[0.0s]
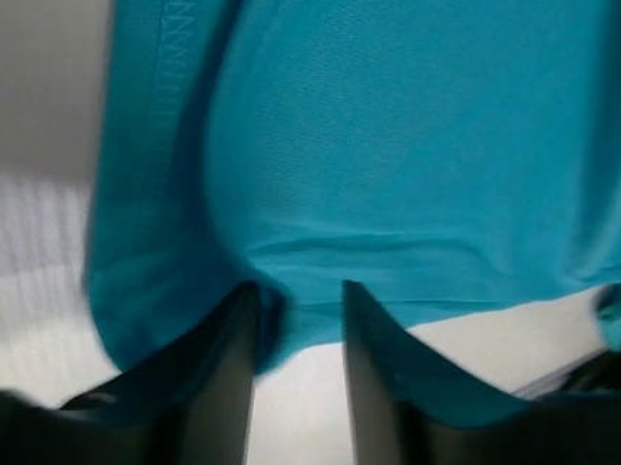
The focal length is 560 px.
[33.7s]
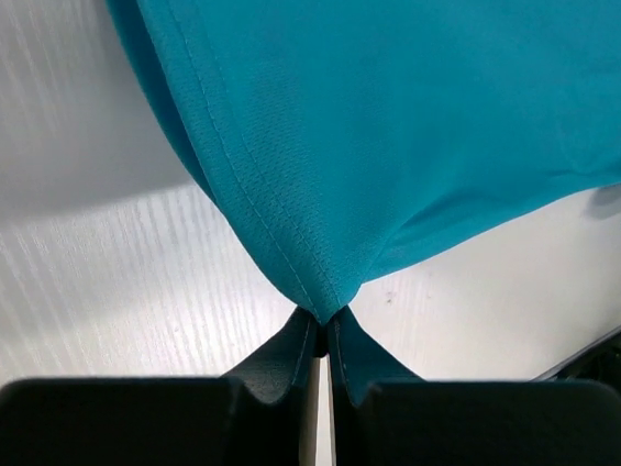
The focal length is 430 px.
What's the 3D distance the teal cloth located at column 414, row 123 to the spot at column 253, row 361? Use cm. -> Estimated: 16.4 centimetres.
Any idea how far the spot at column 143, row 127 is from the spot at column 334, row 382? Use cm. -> I get 12.9 centimetres.
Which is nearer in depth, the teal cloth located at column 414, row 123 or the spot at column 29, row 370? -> The spot at column 29, row 370 is in front.
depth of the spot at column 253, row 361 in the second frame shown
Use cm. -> I'd estimate 8.6 centimetres.
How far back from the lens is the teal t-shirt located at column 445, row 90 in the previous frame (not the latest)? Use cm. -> It's roughly 16.4 centimetres from the lens.
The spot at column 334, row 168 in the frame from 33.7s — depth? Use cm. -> Somewhere near 18.8 centimetres.
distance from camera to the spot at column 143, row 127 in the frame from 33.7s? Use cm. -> The camera is 16.3 centimetres from the spot at column 143, row 127 in the frame from 33.7s.
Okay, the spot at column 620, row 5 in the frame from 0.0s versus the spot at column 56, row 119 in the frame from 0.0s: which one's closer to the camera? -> The spot at column 56, row 119 in the frame from 0.0s is the nearer one.
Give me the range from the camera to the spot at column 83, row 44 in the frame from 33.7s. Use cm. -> It's 14.3 centimetres away.
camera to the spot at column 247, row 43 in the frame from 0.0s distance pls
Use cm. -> About 11.7 centimetres.
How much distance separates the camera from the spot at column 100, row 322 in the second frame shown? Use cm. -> Close to 18.7 centimetres.
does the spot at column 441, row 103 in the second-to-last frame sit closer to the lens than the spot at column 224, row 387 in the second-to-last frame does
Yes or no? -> No.
